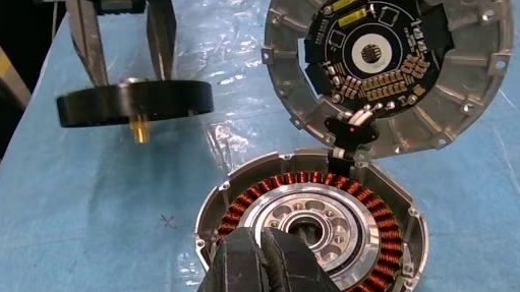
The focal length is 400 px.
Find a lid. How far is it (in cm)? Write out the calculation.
Position in the image: (404, 40)
Edges: (263, 57), (509, 57)
Size in pixels = 509 − 263 = 246 px
Physical size ≈ 8.8 cm
Depth = focal length × physical size ÷ size in pixels = 400 × 8.8 ÷ 246 = 14.3 cm
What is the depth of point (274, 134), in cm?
25.1
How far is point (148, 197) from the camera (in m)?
0.233
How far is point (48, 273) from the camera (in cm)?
21.1
